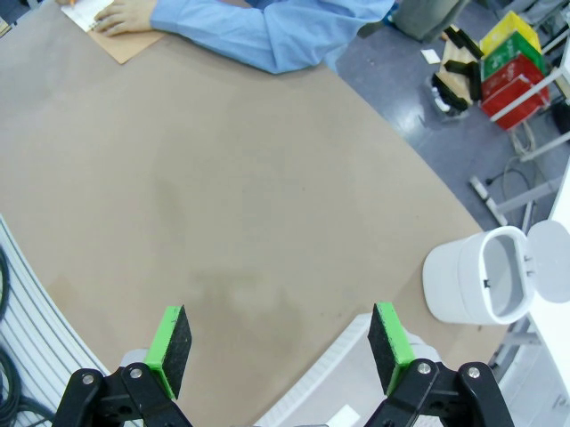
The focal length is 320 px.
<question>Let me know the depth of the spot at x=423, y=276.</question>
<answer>About 48.2 centimetres from the camera.</answer>
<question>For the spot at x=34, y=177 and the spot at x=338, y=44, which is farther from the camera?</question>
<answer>Farther: the spot at x=338, y=44</answer>
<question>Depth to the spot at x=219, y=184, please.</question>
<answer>The depth is 45.5 centimetres.</answer>
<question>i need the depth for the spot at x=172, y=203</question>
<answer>Looks like 43.6 centimetres.</answer>
